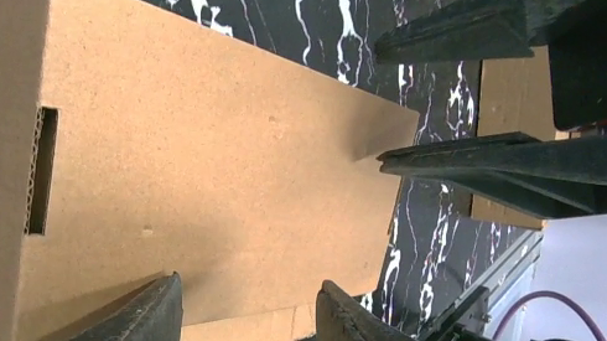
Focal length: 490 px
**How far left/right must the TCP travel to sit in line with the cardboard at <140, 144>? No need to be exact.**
Something like 3 cm left.

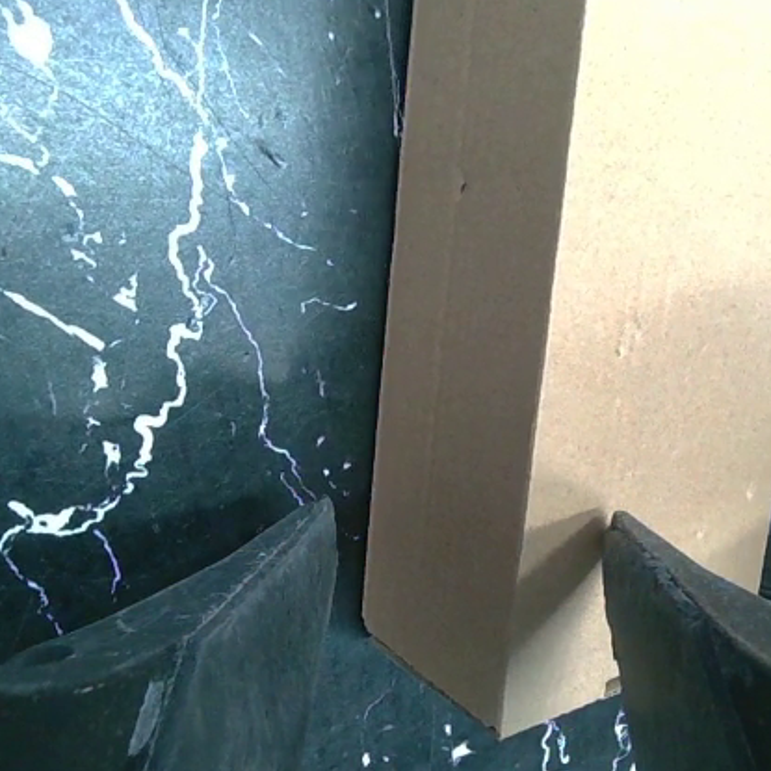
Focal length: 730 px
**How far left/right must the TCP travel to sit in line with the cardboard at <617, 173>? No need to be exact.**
Something like 3 cm right.

